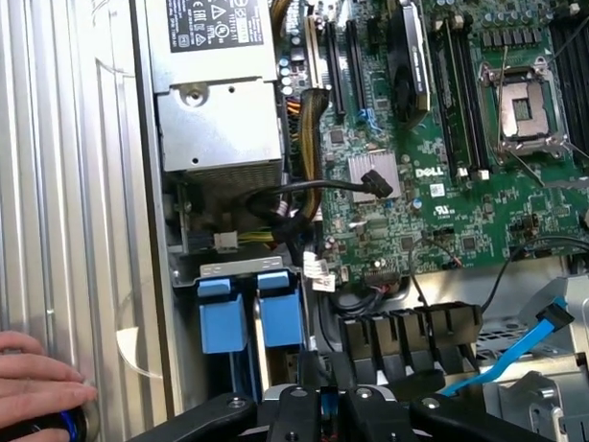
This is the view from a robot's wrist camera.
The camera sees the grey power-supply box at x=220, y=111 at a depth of 20.4cm.
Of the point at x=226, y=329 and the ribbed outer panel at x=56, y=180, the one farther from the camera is the ribbed outer panel at x=56, y=180.
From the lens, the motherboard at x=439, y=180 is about 35.8cm away.
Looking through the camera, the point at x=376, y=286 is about 34.1cm away.
